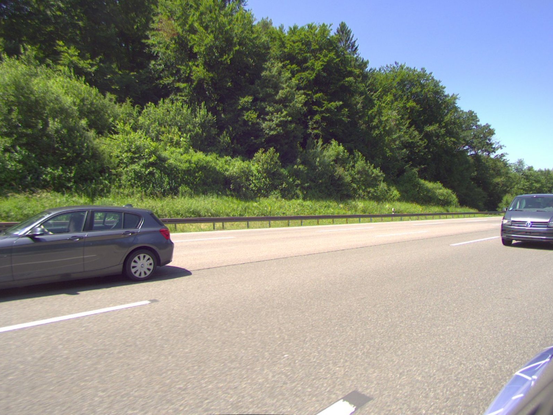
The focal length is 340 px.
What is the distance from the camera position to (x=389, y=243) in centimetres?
1356

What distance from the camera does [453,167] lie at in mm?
74442

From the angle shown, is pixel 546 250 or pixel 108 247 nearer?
pixel 108 247

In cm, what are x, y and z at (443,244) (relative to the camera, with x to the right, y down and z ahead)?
(626, 133, 1342)

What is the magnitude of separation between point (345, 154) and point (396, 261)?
34765 millimetres

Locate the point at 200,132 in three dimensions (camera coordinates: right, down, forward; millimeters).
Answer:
(-6839, -6481, 30405)

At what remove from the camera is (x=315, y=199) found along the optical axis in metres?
35.3

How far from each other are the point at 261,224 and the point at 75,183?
13096 millimetres

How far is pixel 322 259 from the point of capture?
9486mm

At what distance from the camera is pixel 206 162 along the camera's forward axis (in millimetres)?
27205

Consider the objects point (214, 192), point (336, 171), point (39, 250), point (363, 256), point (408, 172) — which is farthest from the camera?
point (408, 172)

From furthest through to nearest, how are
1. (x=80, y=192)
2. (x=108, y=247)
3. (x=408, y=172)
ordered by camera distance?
1. (x=408, y=172)
2. (x=80, y=192)
3. (x=108, y=247)

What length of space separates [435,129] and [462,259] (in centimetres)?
6064

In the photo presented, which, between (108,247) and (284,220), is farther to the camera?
(284,220)

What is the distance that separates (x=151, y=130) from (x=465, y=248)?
24.9m

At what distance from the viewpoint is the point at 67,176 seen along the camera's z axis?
64.7ft

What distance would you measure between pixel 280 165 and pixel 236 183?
8.45 metres

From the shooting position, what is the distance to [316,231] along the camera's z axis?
19.5m

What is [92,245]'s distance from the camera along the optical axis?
19.3 ft

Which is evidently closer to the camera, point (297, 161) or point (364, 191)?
point (297, 161)

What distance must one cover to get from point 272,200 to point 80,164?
15.5m

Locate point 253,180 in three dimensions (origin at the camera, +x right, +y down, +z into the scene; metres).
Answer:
(-2.04, -2.35, 30.51)

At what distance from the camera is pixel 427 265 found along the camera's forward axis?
339 inches
